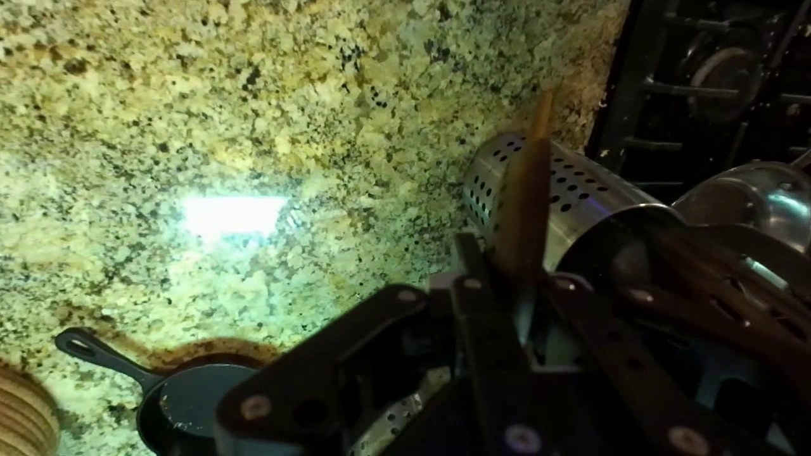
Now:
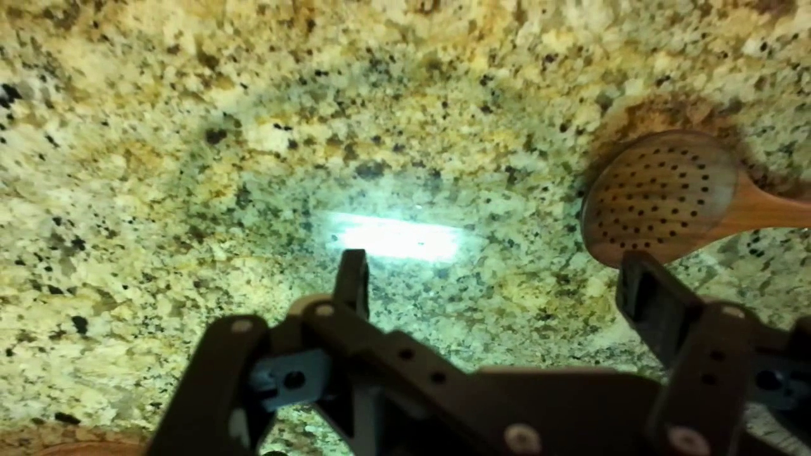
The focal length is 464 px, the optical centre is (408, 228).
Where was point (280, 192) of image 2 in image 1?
[10, 93]
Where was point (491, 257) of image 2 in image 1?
[195, 130]
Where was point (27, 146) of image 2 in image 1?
out of view
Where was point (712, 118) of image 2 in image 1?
[300, 9]
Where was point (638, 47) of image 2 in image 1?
out of view
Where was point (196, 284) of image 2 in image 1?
out of view
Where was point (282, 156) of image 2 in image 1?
[2, 63]
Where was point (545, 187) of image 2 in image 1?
[210, 70]
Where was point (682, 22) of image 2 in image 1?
out of view
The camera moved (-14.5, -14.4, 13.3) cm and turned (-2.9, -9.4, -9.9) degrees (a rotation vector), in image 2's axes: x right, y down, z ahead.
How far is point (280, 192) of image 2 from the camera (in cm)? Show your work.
Same point in image 1: (10, 93)
Lens distortion: small
Corrected for the turn = (10, 93) rotated by (2.9, 9.4, 9.9) degrees = (148, 29)
Parallax in y = 29 - 192 = -163 px
Pixels from centre = 29 - 228 = -199 px
Depth = (focal length · move down - pixels from centre · move ahead) / parallax = (464 · (-14.4) - (-199) · 13.3) / (-163) = (-6681.6 - (-2646.7)) / (-163) = -4034.9 / (-163) = 24.8 cm
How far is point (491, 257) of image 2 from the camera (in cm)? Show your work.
Same point in image 1: (195, 130)
Lens distortion: small
Corrected for the turn = (195, 130) rotated by (2.9, 9.4, 9.9) degrees = (300, 84)
Parallax in x = 300 - 491 = -191 px
Pixels from centre = 300 - 408 = -108 px
Depth = (focal length · move right - pixels from centre · move ahead) / parallax = (464 · (-14.5) - (-108) · 13.3) / (-191) = (-6728 - (-1436.4)) / (-191) = -5291.6 / (-191) = 27.7 cm
